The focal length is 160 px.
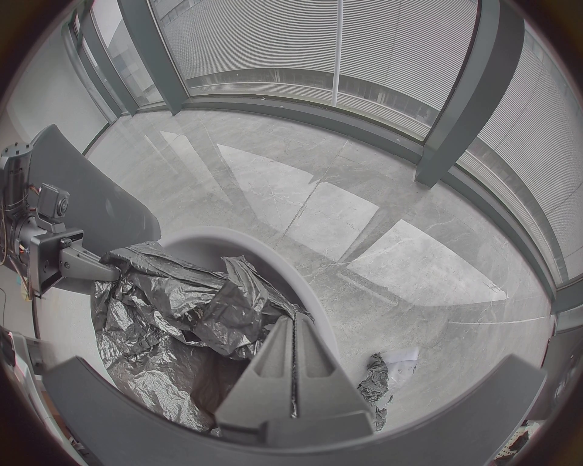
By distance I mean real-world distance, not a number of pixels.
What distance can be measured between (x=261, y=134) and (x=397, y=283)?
627 mm

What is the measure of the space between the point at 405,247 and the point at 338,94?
548 millimetres

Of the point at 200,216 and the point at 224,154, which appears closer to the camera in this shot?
the point at 200,216

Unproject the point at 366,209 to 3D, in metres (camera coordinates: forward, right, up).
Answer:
(0.359, 0.184, 0.060)

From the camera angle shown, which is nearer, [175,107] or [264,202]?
[264,202]

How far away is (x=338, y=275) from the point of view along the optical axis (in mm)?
331

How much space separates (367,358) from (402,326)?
10.9cm

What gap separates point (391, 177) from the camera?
0.393m

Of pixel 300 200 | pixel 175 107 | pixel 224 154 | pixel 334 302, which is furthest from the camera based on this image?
pixel 175 107

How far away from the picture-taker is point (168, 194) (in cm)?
44.8

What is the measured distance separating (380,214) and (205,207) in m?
0.465

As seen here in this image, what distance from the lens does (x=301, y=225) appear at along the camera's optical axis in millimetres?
361

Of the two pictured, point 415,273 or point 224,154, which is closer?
point 415,273

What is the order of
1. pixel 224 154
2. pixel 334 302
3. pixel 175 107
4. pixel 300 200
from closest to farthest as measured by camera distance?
1. pixel 334 302
2. pixel 300 200
3. pixel 224 154
4. pixel 175 107

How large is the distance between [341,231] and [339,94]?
1.626 feet

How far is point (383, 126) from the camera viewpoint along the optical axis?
0.426 meters

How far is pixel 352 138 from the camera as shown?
0.465 metres

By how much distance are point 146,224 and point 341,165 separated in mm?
570

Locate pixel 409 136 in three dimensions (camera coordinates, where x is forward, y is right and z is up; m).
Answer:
(0.404, 0.405, 0.334)

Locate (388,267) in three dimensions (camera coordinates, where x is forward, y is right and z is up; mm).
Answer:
(331, 229, -79)

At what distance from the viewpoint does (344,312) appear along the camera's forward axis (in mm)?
307

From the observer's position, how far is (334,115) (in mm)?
463

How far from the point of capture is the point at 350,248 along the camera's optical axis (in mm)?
327
